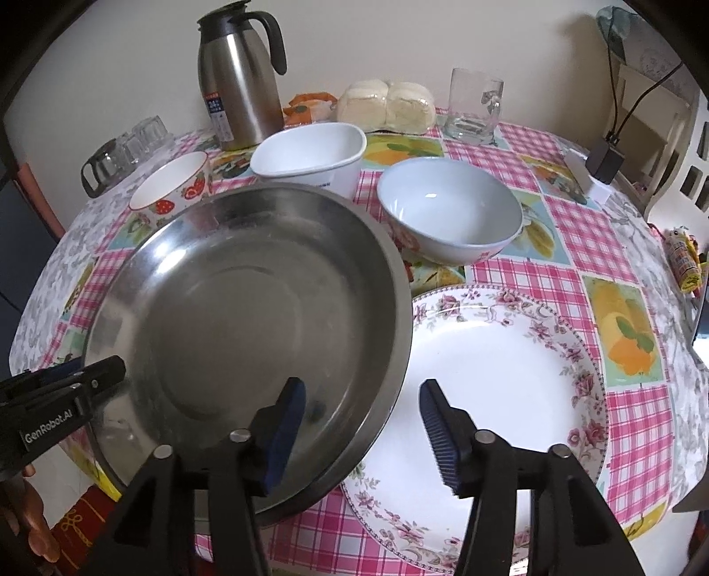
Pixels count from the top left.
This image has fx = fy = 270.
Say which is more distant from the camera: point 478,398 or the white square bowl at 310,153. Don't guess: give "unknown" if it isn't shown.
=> Farther: the white square bowl at 310,153
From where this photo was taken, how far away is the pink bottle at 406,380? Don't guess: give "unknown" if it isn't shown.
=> unknown
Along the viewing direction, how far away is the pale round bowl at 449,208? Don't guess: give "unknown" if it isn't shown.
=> Estimated at 22.6 cm.
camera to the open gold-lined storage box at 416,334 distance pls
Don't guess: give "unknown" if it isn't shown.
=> unknown
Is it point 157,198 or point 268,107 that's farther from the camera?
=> It's point 268,107.
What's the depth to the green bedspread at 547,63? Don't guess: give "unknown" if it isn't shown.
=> unknown
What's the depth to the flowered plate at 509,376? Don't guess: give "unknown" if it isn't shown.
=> Its depth is about 16.3 cm.
